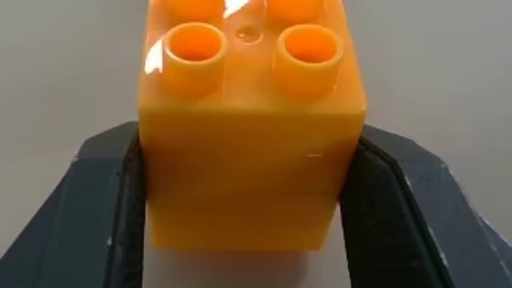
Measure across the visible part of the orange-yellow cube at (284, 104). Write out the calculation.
Physical size ≈ 3.1 cm
Edges: (139, 104), (365, 104)
Size in the image = 365 - 139 = 226 px
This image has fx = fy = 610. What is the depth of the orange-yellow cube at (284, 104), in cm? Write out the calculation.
Depth = focal length × physical size / size in the image = 610 × 3.1 / 226 = 8.4 cm
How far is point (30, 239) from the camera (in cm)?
6.7
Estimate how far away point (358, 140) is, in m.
0.086
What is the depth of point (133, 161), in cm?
8.7
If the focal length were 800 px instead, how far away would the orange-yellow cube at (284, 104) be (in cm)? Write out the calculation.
Depth = focal length × physical size / size in the image = 800 × 3.1 / 226 = 11.0 cm
